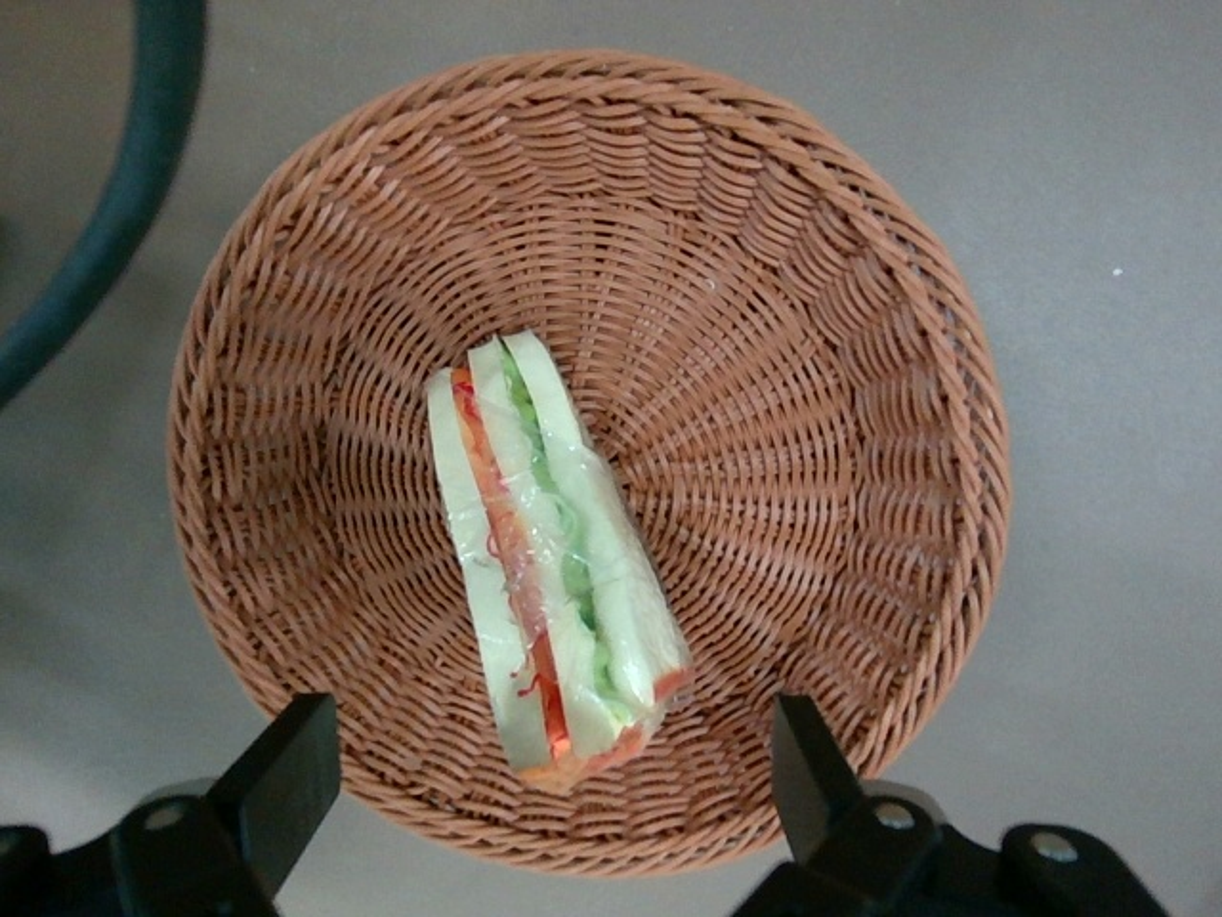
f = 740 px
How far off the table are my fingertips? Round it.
6 inches
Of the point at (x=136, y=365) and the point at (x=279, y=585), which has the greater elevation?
the point at (x=279, y=585)
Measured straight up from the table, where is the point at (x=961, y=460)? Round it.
2 inches
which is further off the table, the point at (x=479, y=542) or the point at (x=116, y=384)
the point at (x=479, y=542)
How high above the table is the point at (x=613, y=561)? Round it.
4 inches
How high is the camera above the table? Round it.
12 inches
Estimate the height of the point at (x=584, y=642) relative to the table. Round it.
4 inches
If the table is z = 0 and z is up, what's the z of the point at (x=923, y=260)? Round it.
2 inches
